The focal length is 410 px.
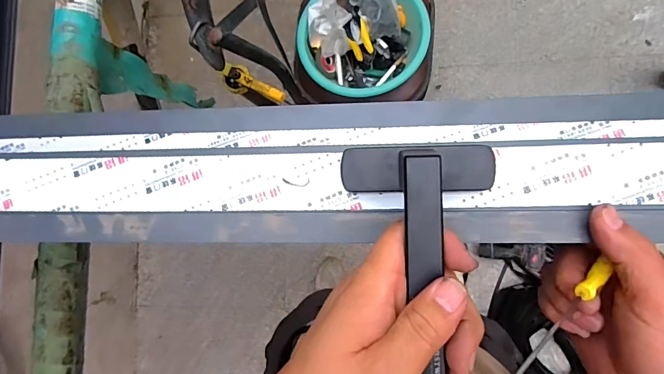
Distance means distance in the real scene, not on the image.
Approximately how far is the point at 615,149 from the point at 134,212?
1.126ft

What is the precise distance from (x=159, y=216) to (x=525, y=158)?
0.266 meters

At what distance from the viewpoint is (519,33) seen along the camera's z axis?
1.489 m

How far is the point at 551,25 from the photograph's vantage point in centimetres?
147.6

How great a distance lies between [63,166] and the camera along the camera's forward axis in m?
0.317

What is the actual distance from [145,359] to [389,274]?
1.617 metres

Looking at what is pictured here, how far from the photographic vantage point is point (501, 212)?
0.274 metres

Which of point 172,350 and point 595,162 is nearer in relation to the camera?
point 595,162

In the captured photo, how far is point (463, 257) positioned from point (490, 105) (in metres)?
0.154

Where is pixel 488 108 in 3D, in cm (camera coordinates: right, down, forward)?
(12.7, -6.3, 32.6)

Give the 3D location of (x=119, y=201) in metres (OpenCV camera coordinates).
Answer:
(-0.162, 0.011, 0.312)

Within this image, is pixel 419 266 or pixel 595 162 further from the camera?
pixel 595 162

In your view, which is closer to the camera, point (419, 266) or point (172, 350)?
point (419, 266)

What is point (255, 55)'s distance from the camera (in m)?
0.817

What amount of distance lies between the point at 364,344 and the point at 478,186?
126mm

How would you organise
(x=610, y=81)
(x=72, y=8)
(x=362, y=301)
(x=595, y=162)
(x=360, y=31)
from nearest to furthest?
(x=362, y=301) < (x=595, y=162) < (x=72, y=8) < (x=360, y=31) < (x=610, y=81)

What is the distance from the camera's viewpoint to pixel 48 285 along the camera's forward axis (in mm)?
452

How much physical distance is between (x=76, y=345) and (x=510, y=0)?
1654 millimetres

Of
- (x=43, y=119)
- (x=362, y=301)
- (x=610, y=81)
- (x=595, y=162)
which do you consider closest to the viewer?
(x=362, y=301)

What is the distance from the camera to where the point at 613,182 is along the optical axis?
0.266m

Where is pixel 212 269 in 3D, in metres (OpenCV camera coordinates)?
(-0.445, 0.310, 1.526)

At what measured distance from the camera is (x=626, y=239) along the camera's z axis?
0.808ft

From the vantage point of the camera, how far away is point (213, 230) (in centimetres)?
29.9
